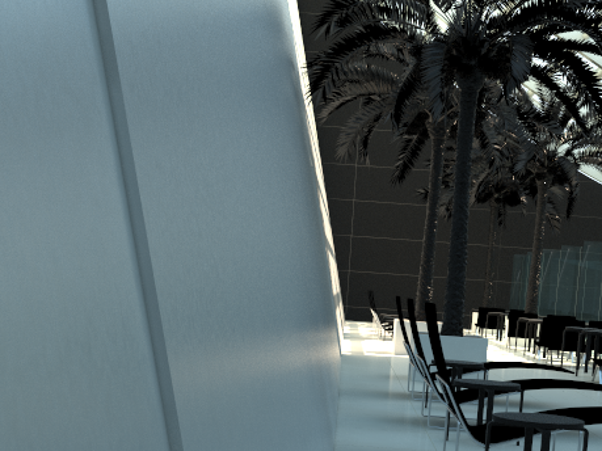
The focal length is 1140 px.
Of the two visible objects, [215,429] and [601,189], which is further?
[601,189]

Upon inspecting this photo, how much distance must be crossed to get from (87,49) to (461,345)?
1411 centimetres

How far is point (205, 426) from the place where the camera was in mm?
2024

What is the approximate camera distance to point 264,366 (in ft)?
11.4

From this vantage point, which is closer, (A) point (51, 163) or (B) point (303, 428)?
(A) point (51, 163)

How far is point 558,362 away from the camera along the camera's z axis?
2258 centimetres

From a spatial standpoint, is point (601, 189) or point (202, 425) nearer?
point (202, 425)

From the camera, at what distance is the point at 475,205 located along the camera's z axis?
1602 inches

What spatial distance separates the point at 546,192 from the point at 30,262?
94.3 ft

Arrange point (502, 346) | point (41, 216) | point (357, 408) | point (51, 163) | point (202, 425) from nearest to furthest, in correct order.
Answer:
point (41, 216) → point (51, 163) → point (202, 425) → point (357, 408) → point (502, 346)

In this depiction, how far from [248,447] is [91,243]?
1.31m

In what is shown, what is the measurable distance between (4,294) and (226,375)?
4.72 ft

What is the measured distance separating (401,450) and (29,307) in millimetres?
7749

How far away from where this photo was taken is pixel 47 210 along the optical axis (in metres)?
1.28

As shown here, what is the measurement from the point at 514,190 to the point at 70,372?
3649cm

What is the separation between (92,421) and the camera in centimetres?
129

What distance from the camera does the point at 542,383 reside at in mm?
10516

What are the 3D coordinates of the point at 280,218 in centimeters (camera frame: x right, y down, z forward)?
(-11, -3, 590)

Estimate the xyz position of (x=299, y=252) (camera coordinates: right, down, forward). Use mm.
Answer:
(-9, 186, 7826)

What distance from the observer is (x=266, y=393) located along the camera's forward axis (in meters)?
3.41

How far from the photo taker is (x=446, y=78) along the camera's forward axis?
51.9 feet

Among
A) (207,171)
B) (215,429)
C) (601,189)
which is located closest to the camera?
(215,429)

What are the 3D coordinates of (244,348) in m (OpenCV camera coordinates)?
(-0.15, 0.32, 2.97)
